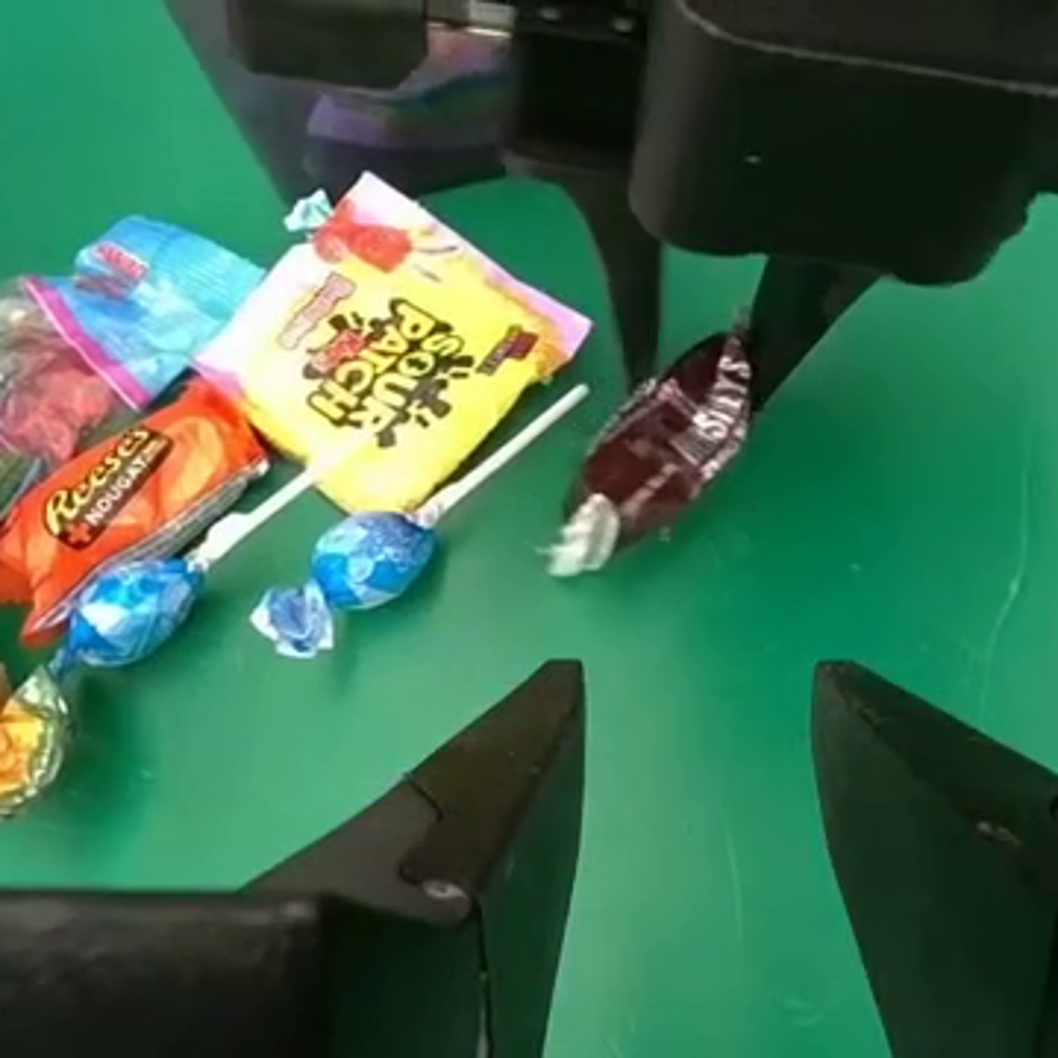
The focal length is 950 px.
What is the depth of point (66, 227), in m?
0.296
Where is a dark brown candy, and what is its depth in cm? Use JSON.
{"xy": [671, 442], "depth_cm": 19.8}
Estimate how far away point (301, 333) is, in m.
0.234
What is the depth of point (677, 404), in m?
0.202
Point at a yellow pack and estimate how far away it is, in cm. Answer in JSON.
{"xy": [389, 342], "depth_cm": 23.6}
